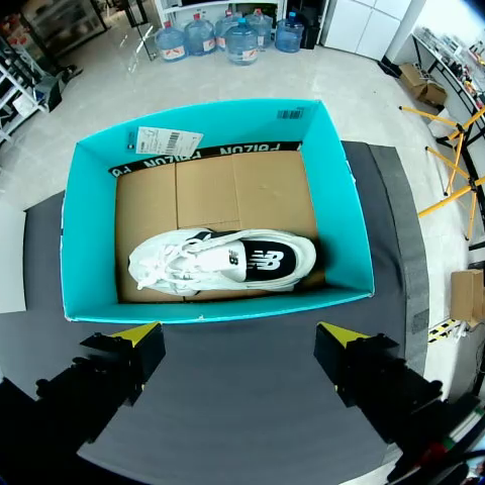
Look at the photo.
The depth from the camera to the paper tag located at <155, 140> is 12.0 inches.
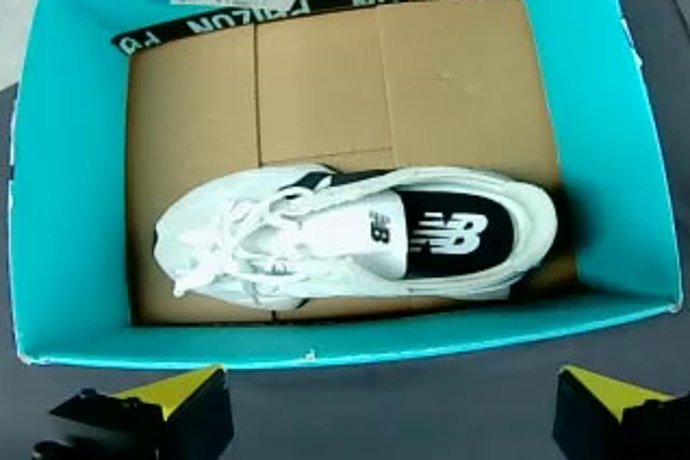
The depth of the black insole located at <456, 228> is 12.5 inches.
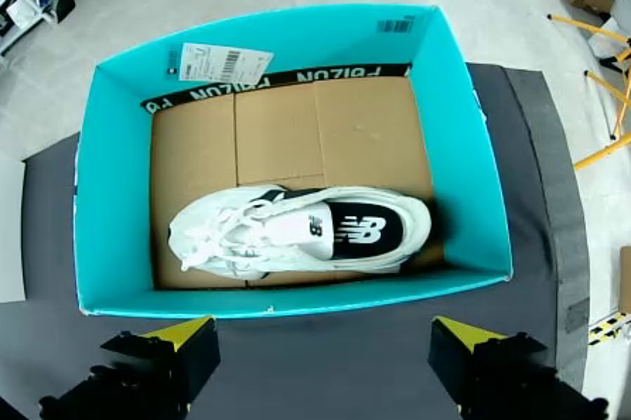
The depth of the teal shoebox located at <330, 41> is 12.0 inches.
